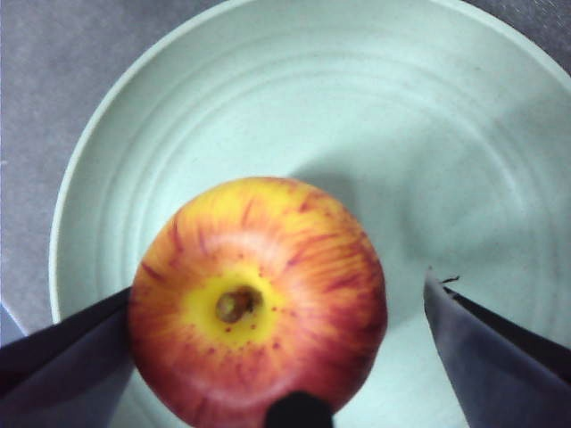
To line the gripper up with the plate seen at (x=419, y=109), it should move five centimetres right and five centimetres up.
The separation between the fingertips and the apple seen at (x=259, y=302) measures four centimetres.
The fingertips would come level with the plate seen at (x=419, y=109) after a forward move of three centimetres.
